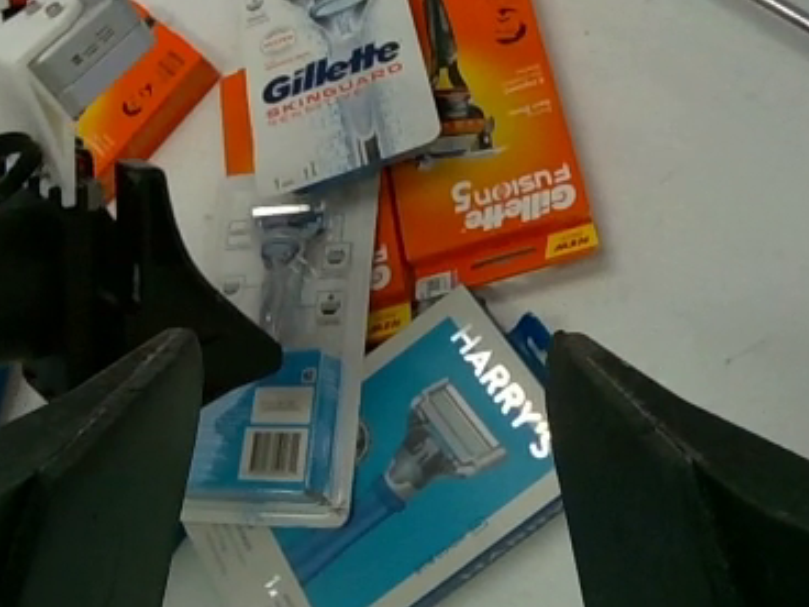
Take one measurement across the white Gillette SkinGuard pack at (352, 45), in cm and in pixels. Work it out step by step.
Real size ≈ 10.5 cm
Edges: (247, 73), (415, 29)
Size in pixels = √((415 − 247)² + (73 − 29)²) = 174 px
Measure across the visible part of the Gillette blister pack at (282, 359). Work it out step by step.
Real size ≈ 17.1 cm
Edges: (264, 523), (300, 197)
Size in pixels = √((300 − 264)² + (523 − 197)²) = 328 px
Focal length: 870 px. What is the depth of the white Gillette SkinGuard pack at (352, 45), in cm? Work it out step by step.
Depth = focal length × real size ÷ size in pixels = 870 × 10.5 ÷ 174 = 52.5 cm
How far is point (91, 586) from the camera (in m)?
0.095
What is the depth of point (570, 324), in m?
0.444
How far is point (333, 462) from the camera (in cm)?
41.9
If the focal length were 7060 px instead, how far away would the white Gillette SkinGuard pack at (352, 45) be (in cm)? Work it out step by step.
Depth = focal length × real size ÷ size in pixels = 7060 × 10.5 ÷ 174 = 426.0 cm
